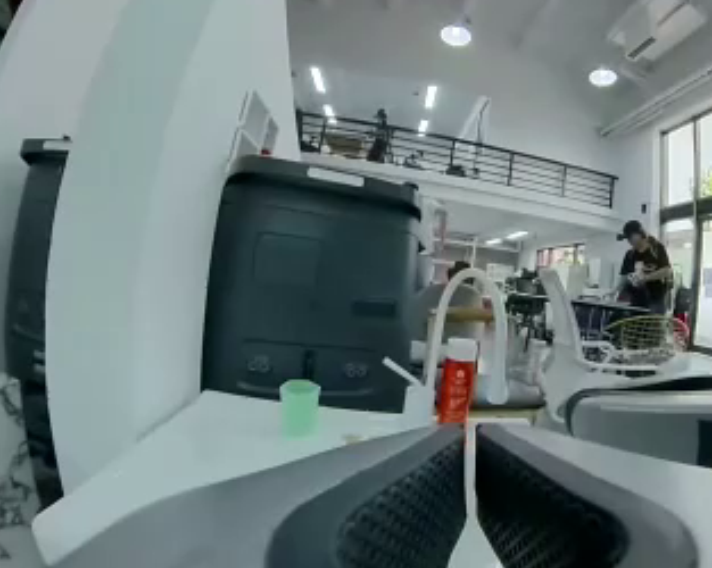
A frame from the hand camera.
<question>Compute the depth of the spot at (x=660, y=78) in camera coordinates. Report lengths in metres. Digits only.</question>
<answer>3.7</answer>
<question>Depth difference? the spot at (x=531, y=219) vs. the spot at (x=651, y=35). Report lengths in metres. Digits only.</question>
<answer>3.5</answer>
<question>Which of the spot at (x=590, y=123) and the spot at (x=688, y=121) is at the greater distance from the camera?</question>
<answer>spot at (x=590, y=123)</answer>
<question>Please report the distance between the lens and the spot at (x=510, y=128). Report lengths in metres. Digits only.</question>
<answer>5.8</answer>
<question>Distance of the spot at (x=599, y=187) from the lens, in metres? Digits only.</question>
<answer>5.9</answer>
